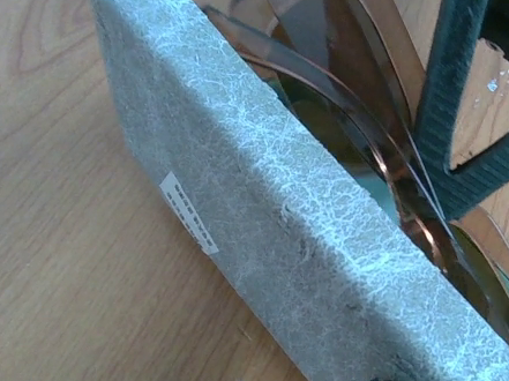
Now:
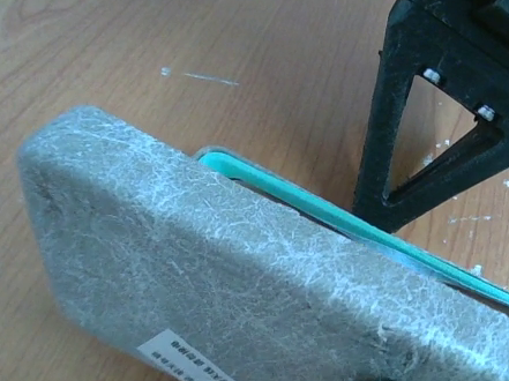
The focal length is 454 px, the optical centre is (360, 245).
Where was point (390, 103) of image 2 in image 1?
moved
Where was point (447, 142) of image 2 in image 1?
out of view
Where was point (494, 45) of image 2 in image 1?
out of view
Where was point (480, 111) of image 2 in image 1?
moved
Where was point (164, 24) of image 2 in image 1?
out of view
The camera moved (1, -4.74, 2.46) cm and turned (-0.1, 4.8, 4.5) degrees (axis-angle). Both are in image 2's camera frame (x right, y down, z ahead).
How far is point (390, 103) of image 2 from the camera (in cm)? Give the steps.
Match in image 1: it moved, so can't triangulate
Estimated depth ≈ 14.5 cm
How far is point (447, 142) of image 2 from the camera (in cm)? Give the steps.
Match in image 1: out of view, so can't triangulate
Estimated depth ≈ 21.9 cm
